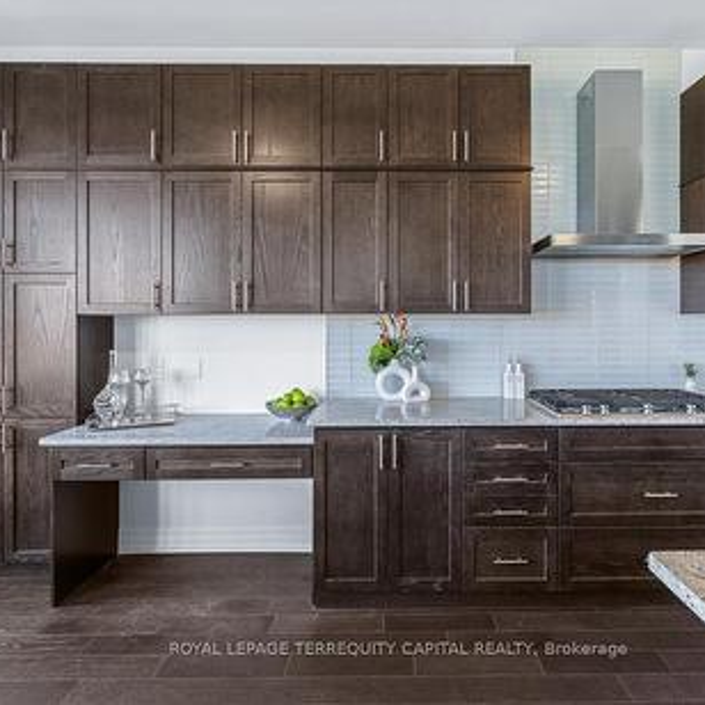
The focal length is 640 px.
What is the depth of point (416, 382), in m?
3.41
